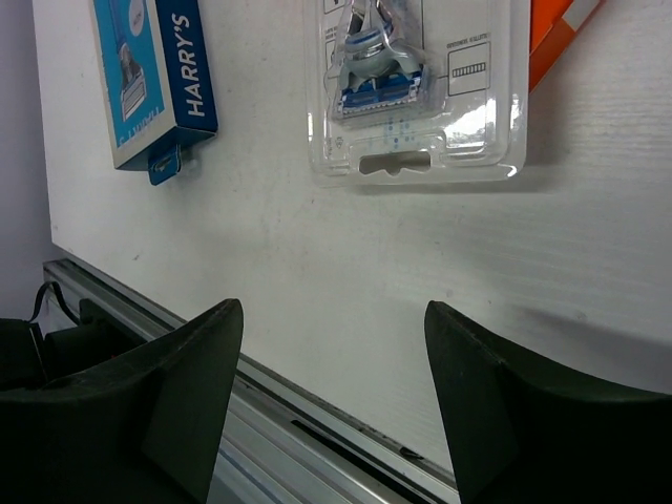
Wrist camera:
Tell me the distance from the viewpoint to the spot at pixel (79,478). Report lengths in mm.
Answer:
61 millimetres
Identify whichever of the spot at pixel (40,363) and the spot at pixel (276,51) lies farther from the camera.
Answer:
The spot at pixel (40,363)
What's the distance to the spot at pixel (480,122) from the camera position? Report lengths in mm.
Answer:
145 millimetres
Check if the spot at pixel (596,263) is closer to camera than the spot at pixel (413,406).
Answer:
Yes
